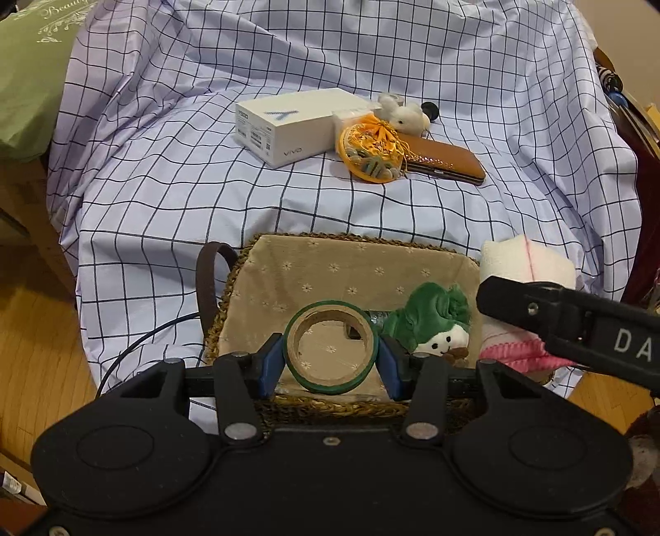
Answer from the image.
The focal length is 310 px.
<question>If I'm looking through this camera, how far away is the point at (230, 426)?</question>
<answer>around 6.0 cm</answer>
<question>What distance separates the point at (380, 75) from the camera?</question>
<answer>around 50.7 cm</answer>
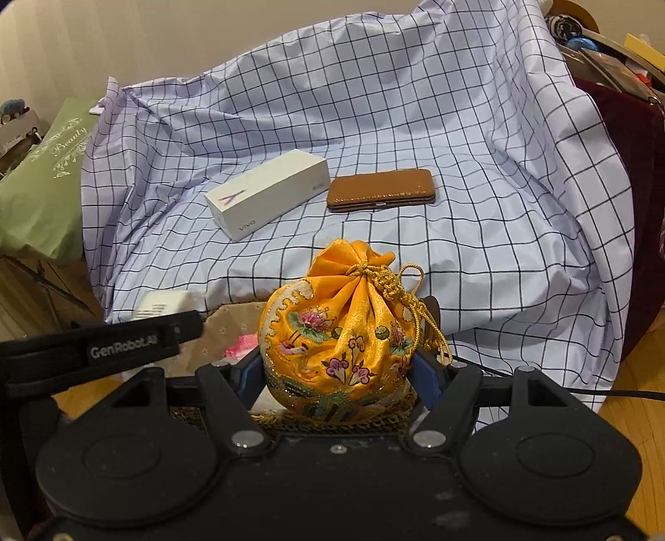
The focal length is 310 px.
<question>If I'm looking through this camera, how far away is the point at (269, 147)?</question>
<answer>around 62.6 cm</answer>
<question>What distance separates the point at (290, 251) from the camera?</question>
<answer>around 37.0 cm</answer>
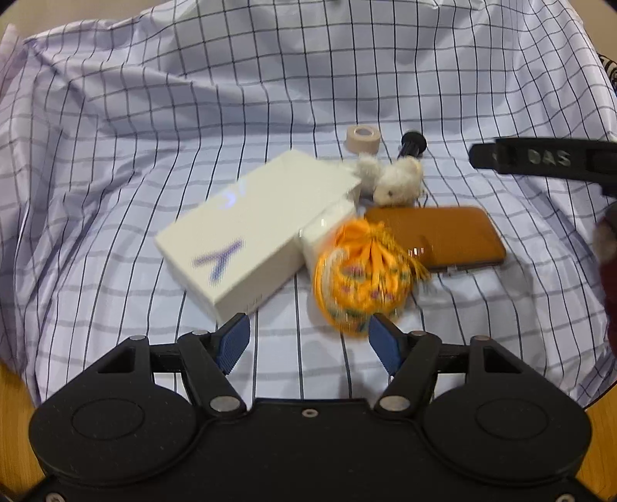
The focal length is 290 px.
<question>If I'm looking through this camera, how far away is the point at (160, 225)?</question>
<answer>around 29.8 cm</answer>
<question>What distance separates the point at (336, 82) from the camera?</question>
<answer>around 36.1 cm</answer>
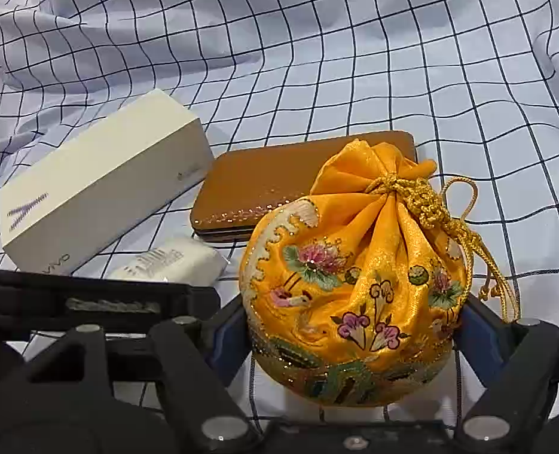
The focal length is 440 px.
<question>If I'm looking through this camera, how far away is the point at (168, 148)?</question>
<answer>around 32.6 cm</answer>
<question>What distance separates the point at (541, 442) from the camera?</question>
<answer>around 4.8 cm</answer>
